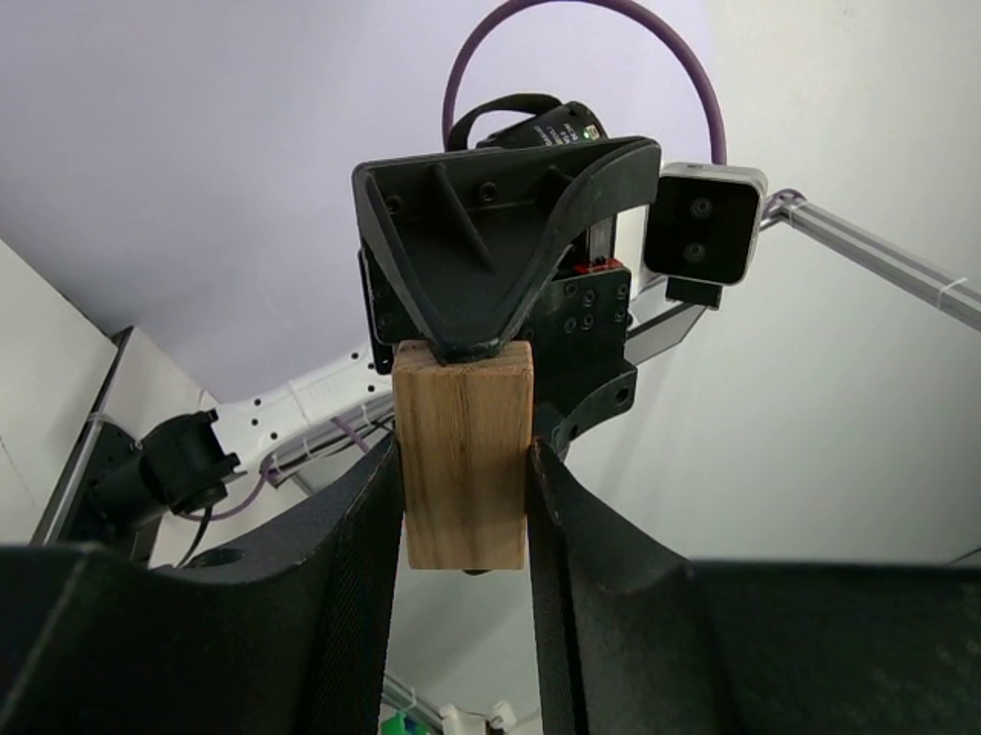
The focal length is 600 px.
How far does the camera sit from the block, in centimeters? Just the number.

13.5

